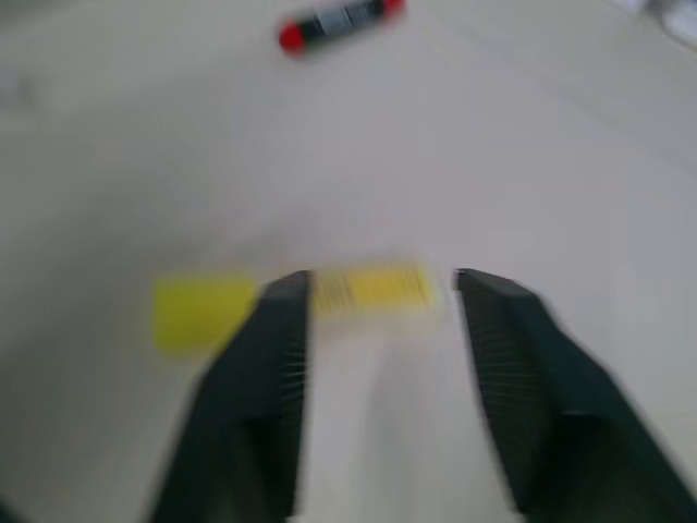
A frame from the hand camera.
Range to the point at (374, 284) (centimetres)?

16.9 cm

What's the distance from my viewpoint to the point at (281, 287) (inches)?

3.4 in

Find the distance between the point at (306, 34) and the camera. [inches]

10.0 in

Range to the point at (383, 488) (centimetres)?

12.7 cm

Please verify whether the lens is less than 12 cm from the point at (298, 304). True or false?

true

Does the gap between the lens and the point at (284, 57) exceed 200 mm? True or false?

true

